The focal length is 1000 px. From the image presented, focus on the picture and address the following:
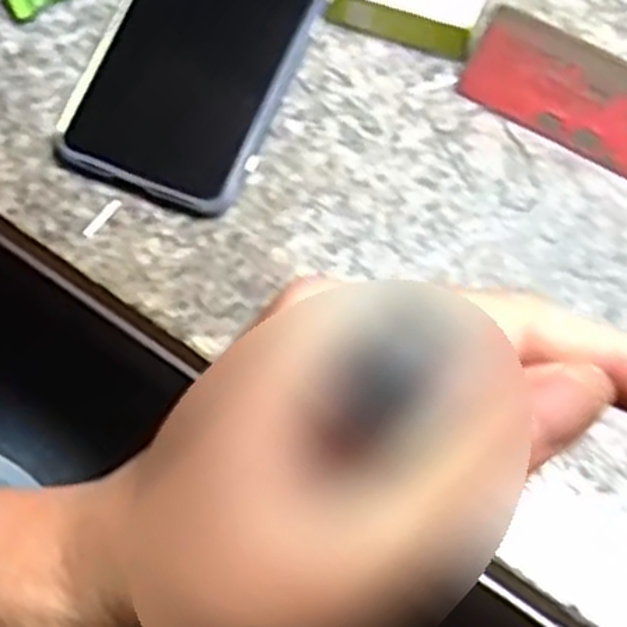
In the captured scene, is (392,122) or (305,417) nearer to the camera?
(305,417)

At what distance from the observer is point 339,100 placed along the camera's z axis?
40.8 cm

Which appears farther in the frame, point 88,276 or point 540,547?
point 88,276

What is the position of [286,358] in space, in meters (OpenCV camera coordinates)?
(-0.005, 0.008, 0.182)

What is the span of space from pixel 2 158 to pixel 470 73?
0.620 ft

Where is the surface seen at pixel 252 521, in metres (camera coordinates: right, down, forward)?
(-0.011, 0.037, 0.178)

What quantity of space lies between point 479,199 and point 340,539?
0.767 feet

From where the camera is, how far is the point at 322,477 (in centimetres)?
17.7

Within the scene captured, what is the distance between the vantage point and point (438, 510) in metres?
0.18

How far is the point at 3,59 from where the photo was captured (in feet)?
1.36

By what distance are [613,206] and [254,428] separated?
0.25 metres

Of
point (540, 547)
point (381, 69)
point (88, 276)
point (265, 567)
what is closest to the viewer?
point (265, 567)

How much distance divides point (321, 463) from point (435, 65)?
27.5cm

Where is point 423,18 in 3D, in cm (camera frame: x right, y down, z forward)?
(4.4, -11.9, 41.2)

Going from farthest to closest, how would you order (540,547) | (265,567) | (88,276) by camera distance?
(88,276) → (540,547) → (265,567)

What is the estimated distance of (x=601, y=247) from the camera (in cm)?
38.1

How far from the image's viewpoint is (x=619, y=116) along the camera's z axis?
382 mm

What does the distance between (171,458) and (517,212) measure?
0.23m

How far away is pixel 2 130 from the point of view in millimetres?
396

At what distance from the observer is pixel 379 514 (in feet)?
0.59

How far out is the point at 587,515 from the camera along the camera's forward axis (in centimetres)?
33.5

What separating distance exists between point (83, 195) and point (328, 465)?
237mm
